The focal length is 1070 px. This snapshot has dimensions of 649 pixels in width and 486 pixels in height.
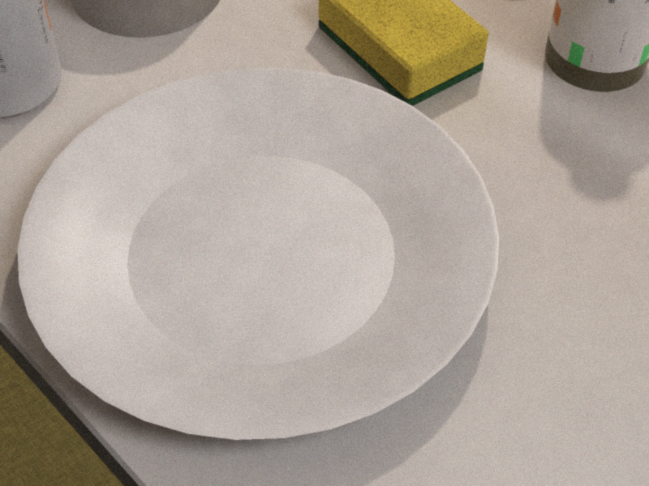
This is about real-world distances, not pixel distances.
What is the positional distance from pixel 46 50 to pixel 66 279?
0.496ft

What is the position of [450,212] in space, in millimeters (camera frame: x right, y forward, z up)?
(65, 546, 16)

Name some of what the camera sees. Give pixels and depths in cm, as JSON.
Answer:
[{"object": "plate", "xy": [258, 253], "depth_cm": 54.4}]

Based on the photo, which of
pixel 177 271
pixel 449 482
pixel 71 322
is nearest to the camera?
pixel 449 482

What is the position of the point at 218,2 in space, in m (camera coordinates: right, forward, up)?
(-0.067, 0.677, 0.153)

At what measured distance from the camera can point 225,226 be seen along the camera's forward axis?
55.6 centimetres

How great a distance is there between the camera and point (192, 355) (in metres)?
0.51

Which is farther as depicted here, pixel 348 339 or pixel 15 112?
pixel 15 112

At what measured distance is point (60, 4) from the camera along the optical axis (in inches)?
26.60

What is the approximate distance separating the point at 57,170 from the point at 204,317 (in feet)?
0.38

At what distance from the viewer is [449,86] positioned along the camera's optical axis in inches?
24.67

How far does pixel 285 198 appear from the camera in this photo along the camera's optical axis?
56.8 centimetres

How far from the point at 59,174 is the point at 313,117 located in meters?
0.14

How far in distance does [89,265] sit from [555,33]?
299 mm

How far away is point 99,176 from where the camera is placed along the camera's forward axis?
0.56 meters

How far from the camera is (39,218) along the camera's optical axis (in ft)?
1.75

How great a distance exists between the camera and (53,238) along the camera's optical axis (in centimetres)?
53.1

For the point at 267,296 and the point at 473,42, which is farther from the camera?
the point at 473,42
